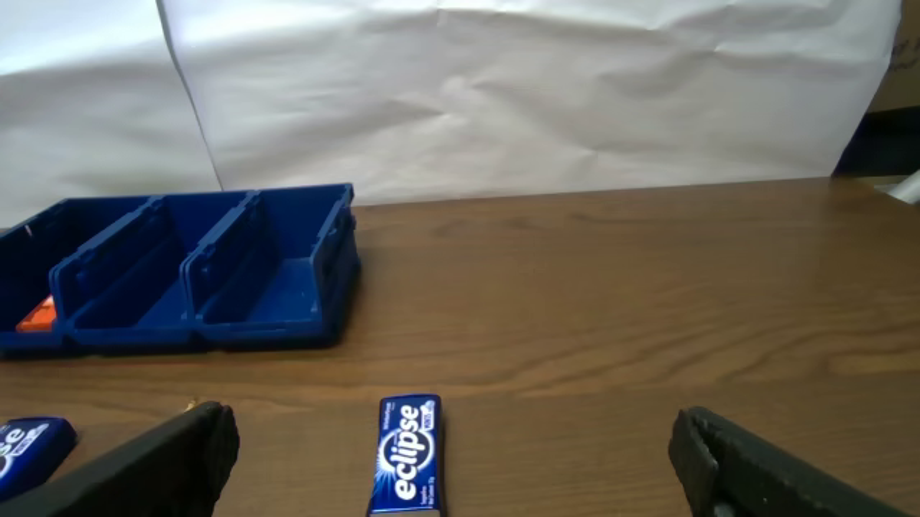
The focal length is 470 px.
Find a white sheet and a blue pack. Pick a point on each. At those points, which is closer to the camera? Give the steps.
White sheet: pixel (546, 101), depth ~ 55.9 cm
Blue pack: pixel (406, 453), depth ~ 25.9 cm
Depths: 25.9 < 55.9
Answer: blue pack
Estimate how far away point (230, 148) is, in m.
0.57
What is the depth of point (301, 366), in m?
0.36
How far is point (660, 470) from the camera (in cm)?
26.8
